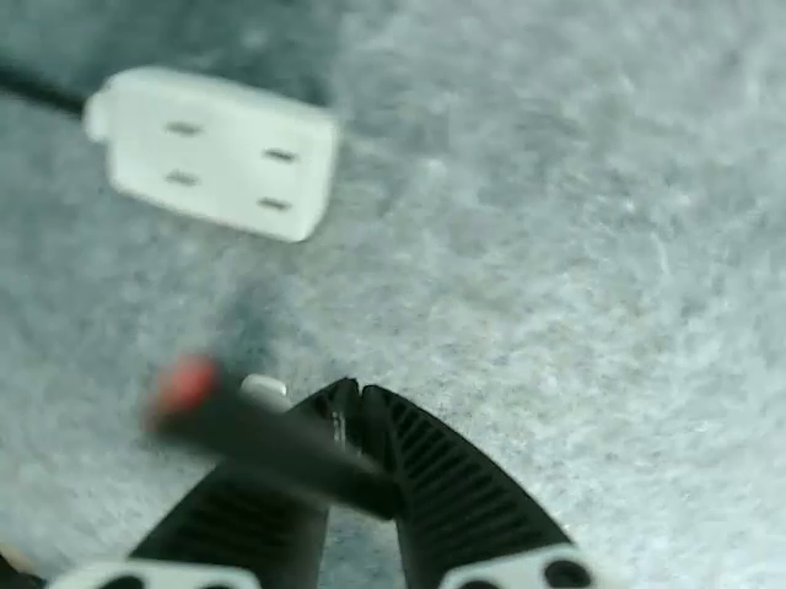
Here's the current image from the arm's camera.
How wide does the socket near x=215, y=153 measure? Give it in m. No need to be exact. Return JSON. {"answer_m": 0.03}
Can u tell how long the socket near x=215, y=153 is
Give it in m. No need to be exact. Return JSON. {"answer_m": 0.06}
